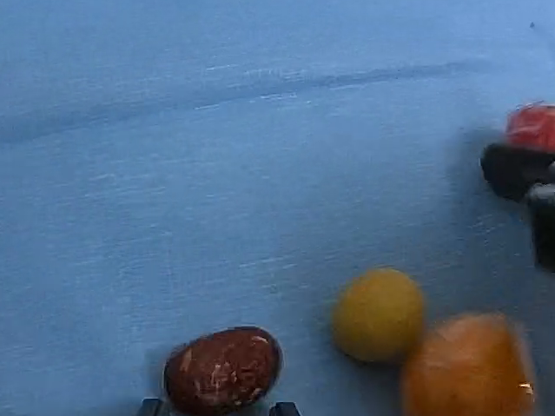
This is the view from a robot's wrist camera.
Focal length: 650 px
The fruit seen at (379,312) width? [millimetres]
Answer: My estimate is 26 millimetres.
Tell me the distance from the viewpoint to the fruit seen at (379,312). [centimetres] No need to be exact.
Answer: Around 17 centimetres.
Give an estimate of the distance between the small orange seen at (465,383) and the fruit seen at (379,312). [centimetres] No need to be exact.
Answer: I'd say 3 centimetres.
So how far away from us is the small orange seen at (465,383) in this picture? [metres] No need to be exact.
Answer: Somewhere near 0.15 metres.
